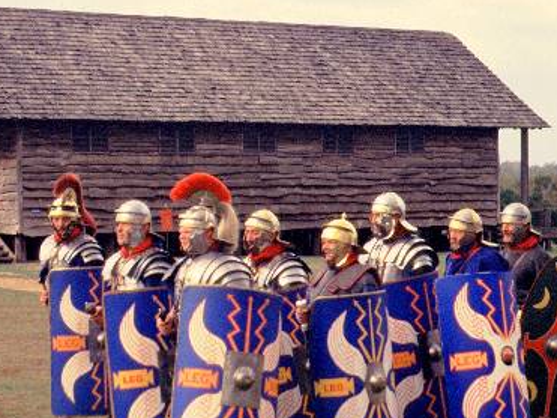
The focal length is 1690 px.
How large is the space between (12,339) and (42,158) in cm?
1733

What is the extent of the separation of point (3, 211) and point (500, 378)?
85.4ft

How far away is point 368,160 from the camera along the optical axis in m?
39.3

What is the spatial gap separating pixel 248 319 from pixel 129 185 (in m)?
27.6

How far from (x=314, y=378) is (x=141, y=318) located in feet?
3.22

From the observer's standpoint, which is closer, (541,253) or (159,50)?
(541,253)

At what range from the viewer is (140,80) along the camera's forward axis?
36.8 metres

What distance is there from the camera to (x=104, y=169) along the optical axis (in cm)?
3550

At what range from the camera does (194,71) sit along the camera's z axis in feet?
125

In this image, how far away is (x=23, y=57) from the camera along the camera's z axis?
118 ft

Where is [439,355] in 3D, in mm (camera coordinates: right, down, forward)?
(923, 841, 9729)

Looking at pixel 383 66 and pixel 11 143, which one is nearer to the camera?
pixel 11 143

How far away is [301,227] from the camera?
1495 inches

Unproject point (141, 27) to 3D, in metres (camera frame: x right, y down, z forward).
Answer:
(-3.20, -4.24, 39.39)

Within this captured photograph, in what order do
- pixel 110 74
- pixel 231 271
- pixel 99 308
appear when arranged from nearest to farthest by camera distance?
pixel 231 271 < pixel 99 308 < pixel 110 74

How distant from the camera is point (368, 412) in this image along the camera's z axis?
29.0 feet

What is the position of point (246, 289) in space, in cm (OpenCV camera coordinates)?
(-16, 40, 839)

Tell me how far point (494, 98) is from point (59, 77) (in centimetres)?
1206

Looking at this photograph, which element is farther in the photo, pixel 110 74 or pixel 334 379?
pixel 110 74

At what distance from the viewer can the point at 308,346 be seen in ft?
29.1

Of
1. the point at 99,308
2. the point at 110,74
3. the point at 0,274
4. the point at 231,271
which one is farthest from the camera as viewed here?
the point at 110,74

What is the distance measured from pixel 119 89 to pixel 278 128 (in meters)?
3.97

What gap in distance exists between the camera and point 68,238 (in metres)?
10.8
